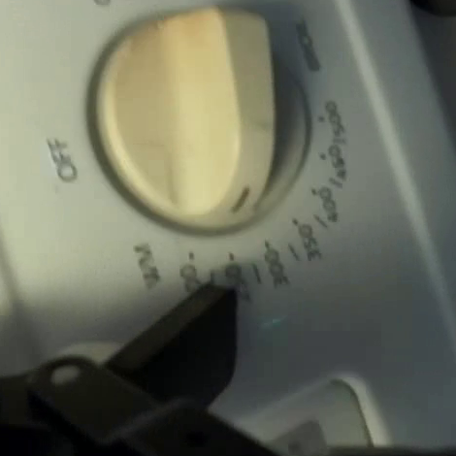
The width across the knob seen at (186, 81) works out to 1.5 in.
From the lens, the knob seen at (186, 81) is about 5.9 in away.
